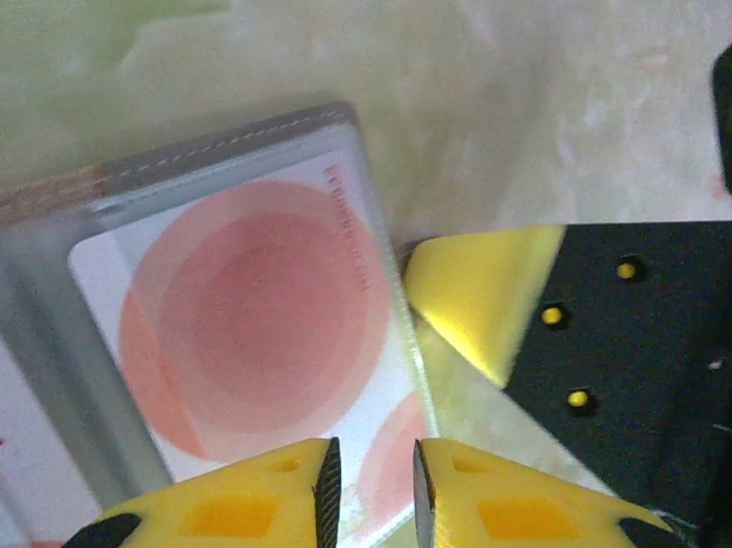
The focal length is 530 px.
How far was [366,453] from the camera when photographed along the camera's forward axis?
12.2cm

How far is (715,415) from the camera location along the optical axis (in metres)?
0.099

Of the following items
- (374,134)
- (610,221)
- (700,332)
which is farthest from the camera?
(610,221)

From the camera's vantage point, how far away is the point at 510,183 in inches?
6.76

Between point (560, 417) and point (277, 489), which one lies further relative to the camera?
point (560, 417)

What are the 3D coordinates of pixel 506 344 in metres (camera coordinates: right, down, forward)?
(0.028, 0.014, 0.106)

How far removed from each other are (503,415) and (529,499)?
11.4 cm

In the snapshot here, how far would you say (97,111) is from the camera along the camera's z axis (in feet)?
0.289

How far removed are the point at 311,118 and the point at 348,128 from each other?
0.010 metres

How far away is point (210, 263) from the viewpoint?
0.310 feet

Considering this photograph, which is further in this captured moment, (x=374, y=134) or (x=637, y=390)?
(x=374, y=134)

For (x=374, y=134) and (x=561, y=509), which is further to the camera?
(x=374, y=134)

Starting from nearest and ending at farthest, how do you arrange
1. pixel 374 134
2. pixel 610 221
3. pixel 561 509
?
pixel 561 509, pixel 374 134, pixel 610 221

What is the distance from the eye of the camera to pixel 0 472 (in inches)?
2.90

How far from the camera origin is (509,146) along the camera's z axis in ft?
0.556

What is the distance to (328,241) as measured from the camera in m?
0.110

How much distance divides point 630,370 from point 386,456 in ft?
0.192

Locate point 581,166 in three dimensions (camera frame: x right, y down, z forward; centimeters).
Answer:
(8.4, -4.2, 20.4)

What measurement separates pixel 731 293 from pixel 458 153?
7.9 centimetres

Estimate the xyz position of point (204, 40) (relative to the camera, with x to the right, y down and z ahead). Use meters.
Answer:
(-0.031, -0.045, 0.100)

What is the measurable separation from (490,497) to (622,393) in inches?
1.87

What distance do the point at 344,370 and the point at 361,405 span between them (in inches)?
0.41

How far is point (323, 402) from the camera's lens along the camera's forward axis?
112 millimetres
